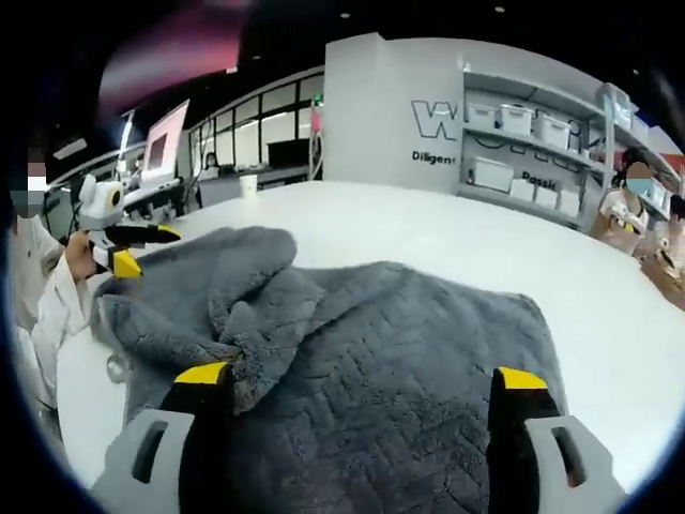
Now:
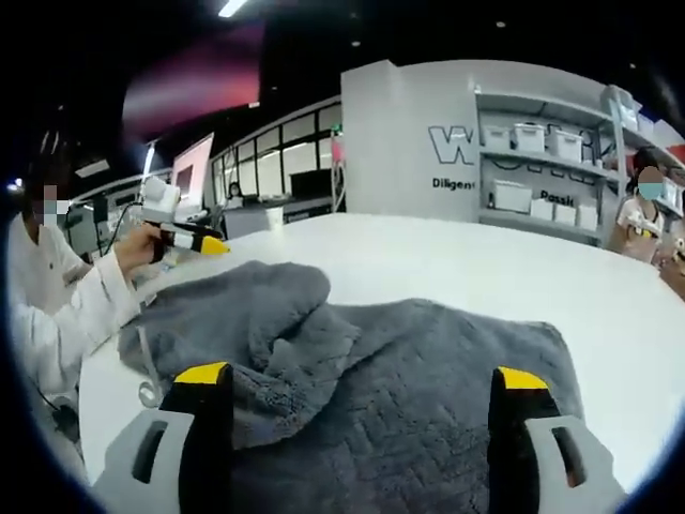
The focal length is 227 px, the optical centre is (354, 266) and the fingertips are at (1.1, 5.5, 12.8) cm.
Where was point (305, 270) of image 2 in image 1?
[272, 232]
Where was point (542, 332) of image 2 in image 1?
[520, 304]
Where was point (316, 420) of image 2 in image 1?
[273, 391]
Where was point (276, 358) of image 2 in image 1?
[234, 322]
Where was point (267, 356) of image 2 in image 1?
[224, 319]
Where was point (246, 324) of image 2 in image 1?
[208, 288]
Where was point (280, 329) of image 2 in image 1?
[242, 291]
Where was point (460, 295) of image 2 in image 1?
[434, 262]
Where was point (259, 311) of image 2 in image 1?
[221, 273]
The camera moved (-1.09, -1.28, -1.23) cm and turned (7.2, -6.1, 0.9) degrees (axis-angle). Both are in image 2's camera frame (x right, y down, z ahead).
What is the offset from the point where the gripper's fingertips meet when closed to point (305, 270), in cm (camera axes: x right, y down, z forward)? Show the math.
In image 1: (272, 232)
Lens distortion: small
With the camera's turn undone = (272, 232) rotated by (-7.2, 6.1, -0.9) degrees = (299, 262)
Disparity in y = 262 - 270 = -8 px, too small to triangulate
Depth by eye ≈ 32.5 cm
Right of the camera ≈ -7.2 cm
Down from the camera ≈ 0.5 cm
Offset = (right, down, depth) - fingertips = (-7.2, 0.5, 32.5) - (1.1, 5.5, 12.8) = (-8.3, -5.0, 19.7) cm
Between the fingers? no
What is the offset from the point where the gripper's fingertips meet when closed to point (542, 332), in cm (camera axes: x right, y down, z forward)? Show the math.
In image 1: (520, 304)
Lens distortion: too large to triangulate
Depth by eye ≈ 19.0 cm
Right of the camera ≈ 21.9 cm
Down from the camera ≈ 7.7 cm
Offset = (right, down, depth) - fingertips = (21.9, 7.7, 19.0) - (1.1, 5.5, 12.8) = (20.8, 2.2, 6.2) cm
Between the fingers? no
